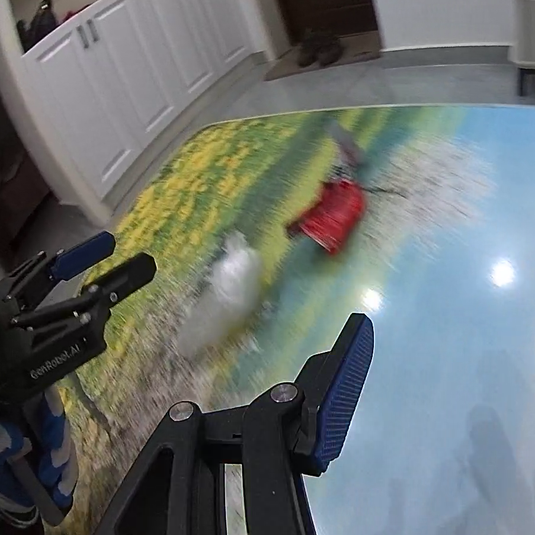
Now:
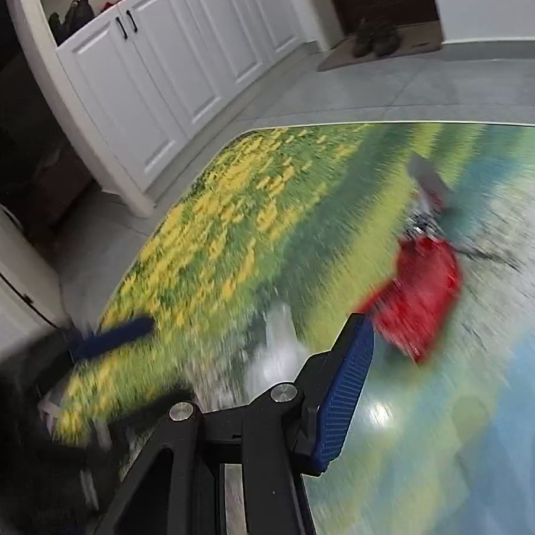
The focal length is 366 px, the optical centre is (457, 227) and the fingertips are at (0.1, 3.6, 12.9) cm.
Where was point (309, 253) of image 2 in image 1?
[259, 204]
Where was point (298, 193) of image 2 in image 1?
[251, 165]
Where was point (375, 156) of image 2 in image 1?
[310, 134]
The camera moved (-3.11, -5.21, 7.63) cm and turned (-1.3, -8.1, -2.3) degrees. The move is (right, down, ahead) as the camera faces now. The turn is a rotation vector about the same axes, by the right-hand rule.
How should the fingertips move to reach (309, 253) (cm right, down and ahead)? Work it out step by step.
Match in image 1: (259, 204)
Lens distortion: too large to triangulate
Depth ≈ 23.3 cm
Right of the camera ≈ -10.0 cm
Down from the camera ≈ 1.8 cm
Offset = (right, down, depth) − fingertips = (-10.0, 1.8, 23.3) − (0.1, 3.6, 12.9) = (-10.1, -1.8, 10.4) cm
Would closing now pinch that exact spot? no
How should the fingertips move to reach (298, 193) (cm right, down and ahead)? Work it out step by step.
Match in image 1: (251, 165)
Lens distortion: too large to triangulate
Depth ≈ 28.0 cm
Right of the camera ≈ -13.1 cm
Down from the camera ≈ -2.8 cm
Offset = (right, down, depth) − fingertips = (-13.1, -2.8, 28.0) − (0.1, 3.6, 12.9) = (-13.2, -6.4, 15.1) cm
Would closing now pinch that exact spot? no
